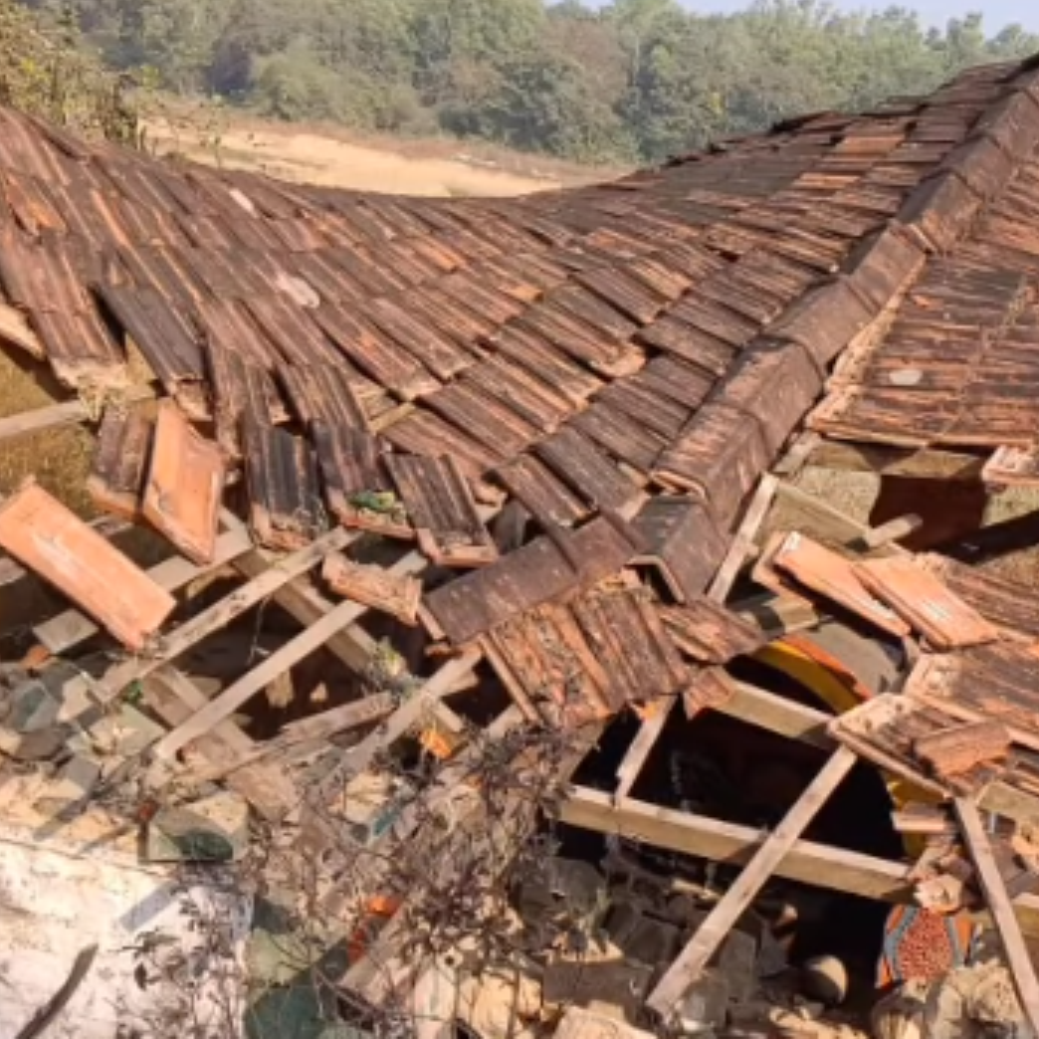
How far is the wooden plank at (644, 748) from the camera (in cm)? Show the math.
Opposite edges: (664, 696), (616, 804)
Physical span: about 40.3 cm
Span in the image = sqrt((664 - 616)^2 + (804 - 696)^2) = 118 px
Focal length: about 1460 px
Distance = focal length * physical span / span in the image = 1460 * 40.3 / 118 = 498.6 cm
